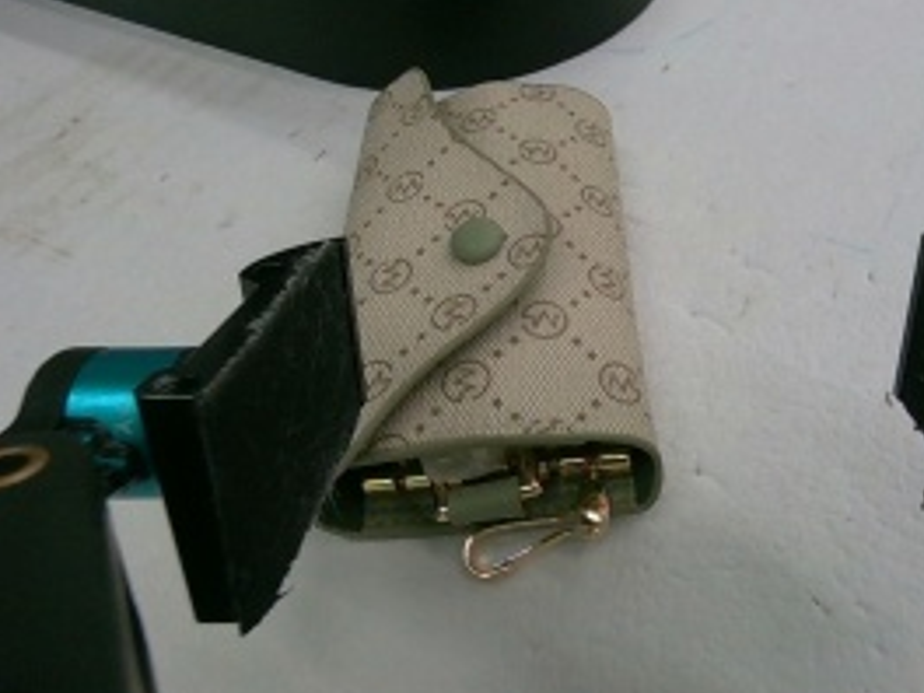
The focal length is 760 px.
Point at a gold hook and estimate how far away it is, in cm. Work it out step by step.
Position in the image: (582, 523)
Edges: (464, 563), (609, 513)
Apparent size = √((609 − 464)² + (563 − 513)²) = 153 px
True size ≈ 2.7 cm
Depth = focal length × true size / apparent size = 760 × 2.7 / 153 = 13.4 cm
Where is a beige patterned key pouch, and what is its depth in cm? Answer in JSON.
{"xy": [505, 421], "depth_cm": 12.5}
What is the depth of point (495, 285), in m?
0.135
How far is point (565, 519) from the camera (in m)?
0.136
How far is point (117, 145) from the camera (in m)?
0.222
